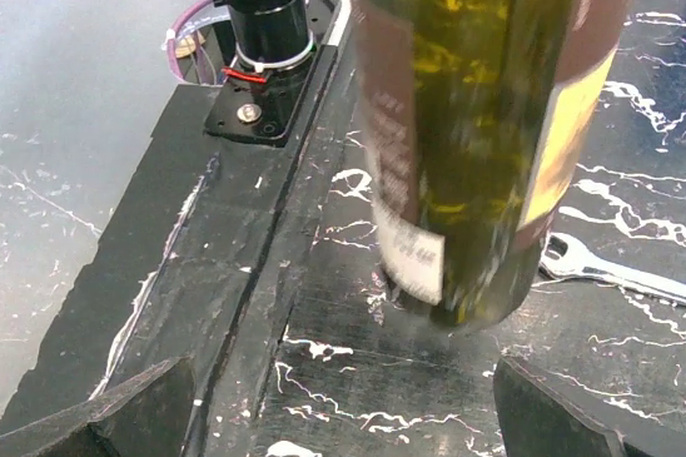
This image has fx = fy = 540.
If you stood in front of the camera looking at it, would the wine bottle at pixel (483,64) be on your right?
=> No.
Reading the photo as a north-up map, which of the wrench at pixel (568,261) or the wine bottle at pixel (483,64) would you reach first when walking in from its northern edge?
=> The wine bottle.
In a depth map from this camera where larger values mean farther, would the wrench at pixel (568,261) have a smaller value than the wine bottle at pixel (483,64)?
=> No.
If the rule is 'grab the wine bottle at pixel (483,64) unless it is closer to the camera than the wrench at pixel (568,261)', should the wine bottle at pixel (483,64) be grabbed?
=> No.
